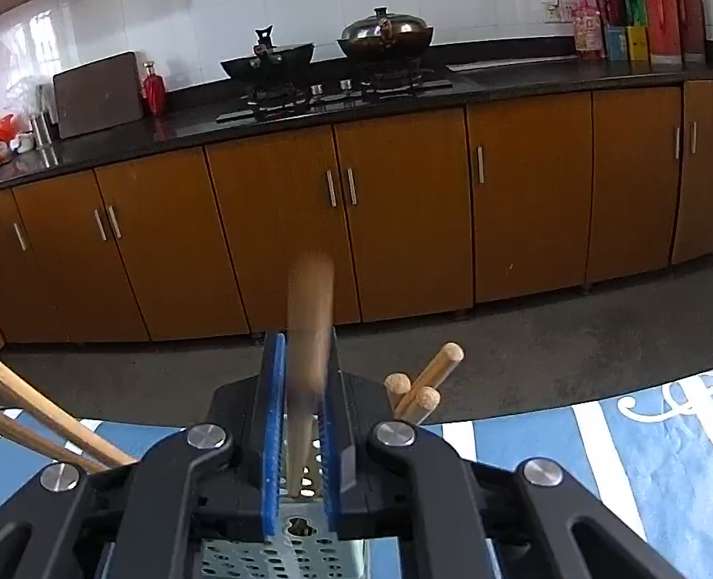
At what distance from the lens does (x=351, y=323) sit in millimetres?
1682

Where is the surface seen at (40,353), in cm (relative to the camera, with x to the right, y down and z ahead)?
(-132.5, 31.9, 170.2)

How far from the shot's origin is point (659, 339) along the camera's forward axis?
1332 millimetres

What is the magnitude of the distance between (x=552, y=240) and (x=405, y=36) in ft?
2.639

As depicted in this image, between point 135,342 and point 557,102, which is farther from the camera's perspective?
point 135,342

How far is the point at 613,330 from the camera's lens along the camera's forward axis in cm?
142.9

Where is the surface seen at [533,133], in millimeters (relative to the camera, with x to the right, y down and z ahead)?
(536, -442, 1293)

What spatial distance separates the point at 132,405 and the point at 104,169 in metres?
0.774

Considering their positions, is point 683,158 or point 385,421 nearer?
point 385,421

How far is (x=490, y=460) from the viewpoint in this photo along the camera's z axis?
0.398 m

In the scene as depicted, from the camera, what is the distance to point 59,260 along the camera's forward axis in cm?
145.9

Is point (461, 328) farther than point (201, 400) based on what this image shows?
Yes

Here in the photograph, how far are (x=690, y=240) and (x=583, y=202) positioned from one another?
552 mm

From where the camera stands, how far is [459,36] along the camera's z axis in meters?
1.652

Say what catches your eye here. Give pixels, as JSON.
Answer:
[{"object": "blurred upright chopstick", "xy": [307, 332]}, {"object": "striped cloth", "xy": [687, 494]}]

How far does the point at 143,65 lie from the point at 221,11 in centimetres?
40.5

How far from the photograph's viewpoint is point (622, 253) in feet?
4.941

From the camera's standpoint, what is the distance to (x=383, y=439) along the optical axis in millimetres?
82
